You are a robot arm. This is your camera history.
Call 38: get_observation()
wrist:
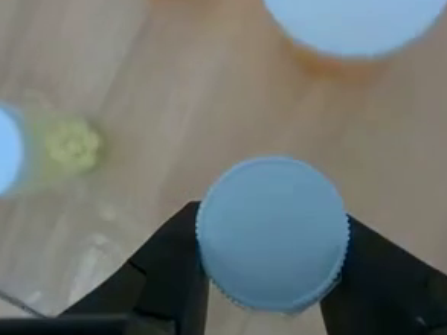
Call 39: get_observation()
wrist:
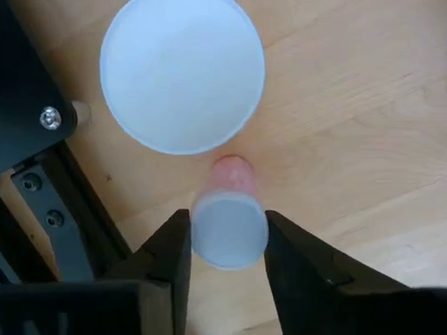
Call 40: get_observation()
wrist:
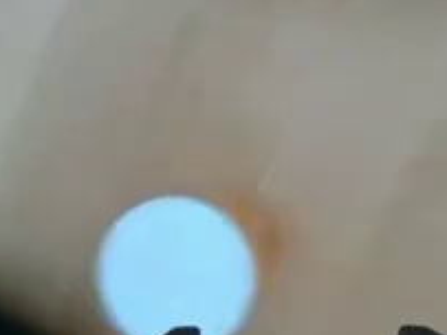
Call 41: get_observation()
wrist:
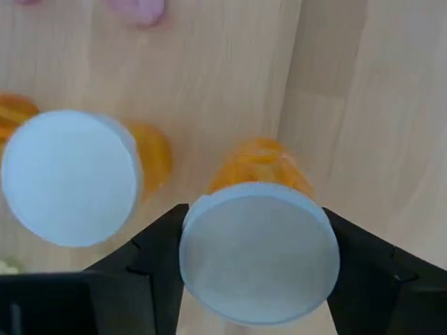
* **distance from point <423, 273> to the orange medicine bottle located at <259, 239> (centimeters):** 3.7
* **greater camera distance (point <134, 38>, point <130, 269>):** point <134, 38>
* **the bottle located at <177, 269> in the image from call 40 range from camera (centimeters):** 19.5
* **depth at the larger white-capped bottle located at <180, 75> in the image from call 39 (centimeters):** 7.7
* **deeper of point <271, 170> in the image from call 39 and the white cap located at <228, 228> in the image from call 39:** point <271, 170> in the image from call 39
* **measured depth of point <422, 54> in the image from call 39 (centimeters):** 13.8
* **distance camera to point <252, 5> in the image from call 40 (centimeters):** 25.7
